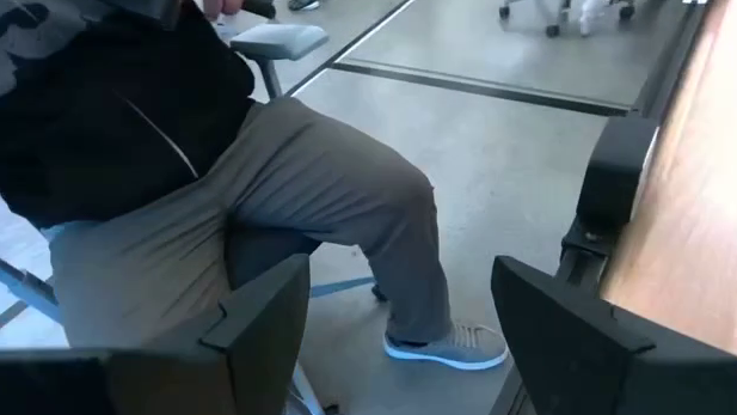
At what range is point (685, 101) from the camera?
0.301 meters

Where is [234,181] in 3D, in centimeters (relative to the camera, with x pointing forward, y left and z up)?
(67.2, 23.2, 4.6)

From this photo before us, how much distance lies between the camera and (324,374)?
106.8 cm

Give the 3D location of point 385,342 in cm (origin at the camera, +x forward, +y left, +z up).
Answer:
(101.7, -4.4, -35.4)

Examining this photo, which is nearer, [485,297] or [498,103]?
[485,297]

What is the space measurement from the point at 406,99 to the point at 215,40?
1.288 m

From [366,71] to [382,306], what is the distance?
4.689 feet

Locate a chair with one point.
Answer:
[260, 255]

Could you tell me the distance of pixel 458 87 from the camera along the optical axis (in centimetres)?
184.0

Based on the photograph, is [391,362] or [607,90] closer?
[391,362]

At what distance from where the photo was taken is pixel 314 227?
2.294 feet

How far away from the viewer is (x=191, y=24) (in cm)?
62.3

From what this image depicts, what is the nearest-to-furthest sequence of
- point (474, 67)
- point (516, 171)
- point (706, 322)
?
point (706, 322)
point (516, 171)
point (474, 67)

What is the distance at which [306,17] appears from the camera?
2894 millimetres

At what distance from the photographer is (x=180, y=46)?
0.599 m

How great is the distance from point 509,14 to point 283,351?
259.2cm

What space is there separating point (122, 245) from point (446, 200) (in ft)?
3.372

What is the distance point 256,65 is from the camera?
2.814 feet
